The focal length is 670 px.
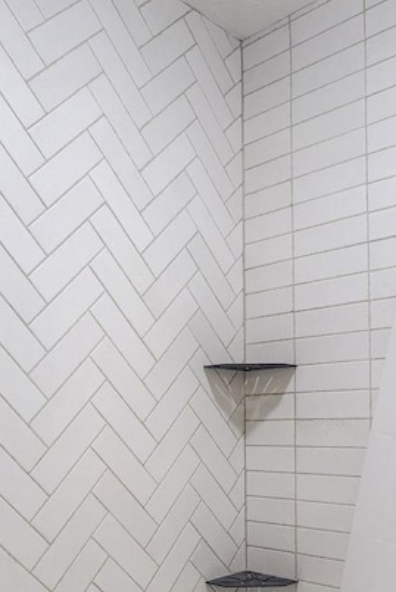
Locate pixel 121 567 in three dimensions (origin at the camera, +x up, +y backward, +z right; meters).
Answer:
(-0.71, -1.67, -0.20)

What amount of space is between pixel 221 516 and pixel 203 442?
9.7 inches

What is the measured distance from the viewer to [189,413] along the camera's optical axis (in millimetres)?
1950

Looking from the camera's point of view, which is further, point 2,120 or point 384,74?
point 384,74

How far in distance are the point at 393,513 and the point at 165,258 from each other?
95 centimetres

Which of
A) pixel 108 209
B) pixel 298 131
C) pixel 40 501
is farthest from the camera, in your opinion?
pixel 298 131

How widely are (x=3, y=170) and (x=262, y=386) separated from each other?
3.30 ft

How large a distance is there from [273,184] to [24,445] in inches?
46.0

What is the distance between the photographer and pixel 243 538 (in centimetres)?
207

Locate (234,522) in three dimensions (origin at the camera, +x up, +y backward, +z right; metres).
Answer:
(-0.72, -2.05, 0.12)

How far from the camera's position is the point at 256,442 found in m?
2.10

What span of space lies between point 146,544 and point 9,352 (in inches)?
25.5

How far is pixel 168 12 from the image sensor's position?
2.13m

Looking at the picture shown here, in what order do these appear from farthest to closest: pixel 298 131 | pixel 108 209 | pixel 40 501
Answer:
pixel 298 131
pixel 108 209
pixel 40 501

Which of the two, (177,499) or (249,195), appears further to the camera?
(249,195)

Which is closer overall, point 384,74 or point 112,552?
point 112,552

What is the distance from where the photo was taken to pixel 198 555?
1.90m

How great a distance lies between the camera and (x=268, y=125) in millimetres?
2272

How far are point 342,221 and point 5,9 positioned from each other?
1027mm

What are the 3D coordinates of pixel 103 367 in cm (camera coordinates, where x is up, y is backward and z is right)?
(-19, -174, -24)

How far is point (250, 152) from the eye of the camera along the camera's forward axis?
90.8 inches

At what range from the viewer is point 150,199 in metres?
1.96

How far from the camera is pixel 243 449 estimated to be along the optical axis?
83.6 inches
